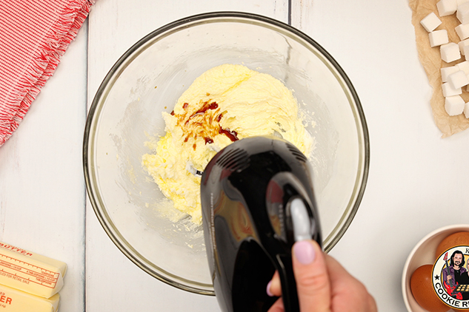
Estimate, in the real 3D scene, the distance from the surface at x=16, y=245 to the glass mixing bowl near x=161, y=92. Measure in inches. A rough figure will do. Digits only.
9

Give an estimate of the distance between the brown egg near x=461, y=242 and the surface at x=222, y=221. Measure in inches. A rough figure will do. Digits only.
10

Need to know if the glass mixing bowl near x=161, y=92 is further from the camera than the surface at x=222, y=221.
yes

